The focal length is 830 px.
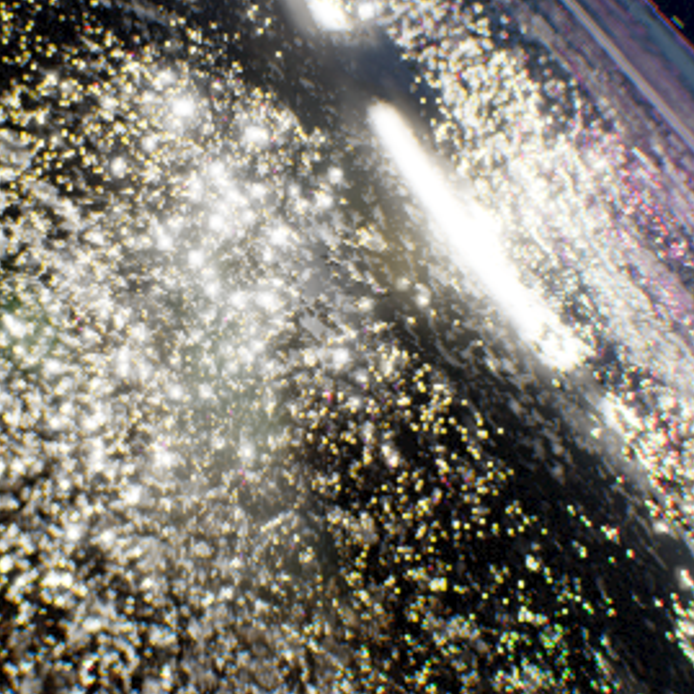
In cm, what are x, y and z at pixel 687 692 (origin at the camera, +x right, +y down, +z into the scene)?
(49, 51, 137)

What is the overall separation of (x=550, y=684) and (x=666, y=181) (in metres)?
3.34

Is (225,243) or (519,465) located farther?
(519,465)

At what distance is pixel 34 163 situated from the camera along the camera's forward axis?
98cm

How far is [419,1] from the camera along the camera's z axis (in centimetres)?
291

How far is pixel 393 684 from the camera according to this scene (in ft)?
3.05

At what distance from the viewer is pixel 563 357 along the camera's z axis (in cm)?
184

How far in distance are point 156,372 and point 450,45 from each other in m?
2.25

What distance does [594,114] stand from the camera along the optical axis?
3.84m

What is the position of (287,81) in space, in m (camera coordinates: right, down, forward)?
(-0.13, -0.56, 1.69)

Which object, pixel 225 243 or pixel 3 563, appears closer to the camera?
pixel 3 563

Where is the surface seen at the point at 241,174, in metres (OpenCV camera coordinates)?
(-0.18, -0.29, 1.33)

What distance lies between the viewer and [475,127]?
243 cm

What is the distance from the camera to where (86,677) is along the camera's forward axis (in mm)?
678

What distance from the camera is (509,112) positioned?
111 inches

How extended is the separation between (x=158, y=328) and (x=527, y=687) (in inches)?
25.0

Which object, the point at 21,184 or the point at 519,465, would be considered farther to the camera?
the point at 519,465

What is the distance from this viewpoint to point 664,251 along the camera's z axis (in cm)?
310

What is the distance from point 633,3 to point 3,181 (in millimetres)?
10487

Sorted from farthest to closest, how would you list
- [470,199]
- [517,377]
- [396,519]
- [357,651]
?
1. [470,199]
2. [517,377]
3. [396,519]
4. [357,651]

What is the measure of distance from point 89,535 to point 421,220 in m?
1.15

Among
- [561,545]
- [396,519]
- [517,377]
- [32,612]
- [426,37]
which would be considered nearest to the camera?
[32,612]

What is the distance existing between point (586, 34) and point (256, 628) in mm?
5350
